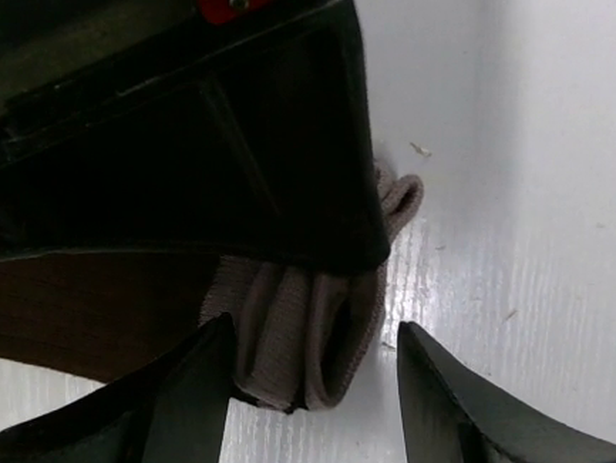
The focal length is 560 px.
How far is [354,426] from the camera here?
169 mm

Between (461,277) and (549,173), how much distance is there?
0.04m

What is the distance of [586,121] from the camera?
163 millimetres

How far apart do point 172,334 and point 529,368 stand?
111 millimetres

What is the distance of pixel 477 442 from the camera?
0.07 meters

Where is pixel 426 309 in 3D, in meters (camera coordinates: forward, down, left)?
(0.166, 0.024, -0.036)

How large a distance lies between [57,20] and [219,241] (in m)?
0.06

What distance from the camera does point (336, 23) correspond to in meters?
0.08

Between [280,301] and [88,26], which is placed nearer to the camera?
[88,26]

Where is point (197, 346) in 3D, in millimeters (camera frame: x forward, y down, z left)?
(118, 24, 23)

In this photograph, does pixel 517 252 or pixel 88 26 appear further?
pixel 517 252

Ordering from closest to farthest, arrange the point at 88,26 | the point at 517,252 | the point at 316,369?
the point at 88,26
the point at 316,369
the point at 517,252

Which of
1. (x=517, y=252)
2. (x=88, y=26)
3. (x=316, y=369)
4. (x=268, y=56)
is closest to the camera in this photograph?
(x=88, y=26)

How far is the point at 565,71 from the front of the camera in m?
0.16

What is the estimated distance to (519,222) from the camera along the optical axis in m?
0.17

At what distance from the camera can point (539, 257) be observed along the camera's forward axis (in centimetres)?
16.7

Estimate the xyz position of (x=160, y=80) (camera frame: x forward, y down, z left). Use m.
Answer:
(0.078, -0.020, 0.020)

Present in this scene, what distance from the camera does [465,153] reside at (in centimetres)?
16.1

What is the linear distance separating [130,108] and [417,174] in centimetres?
9.8

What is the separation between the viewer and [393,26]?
0.16 meters

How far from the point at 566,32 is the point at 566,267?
0.227 feet

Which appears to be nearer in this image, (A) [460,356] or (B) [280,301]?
(B) [280,301]
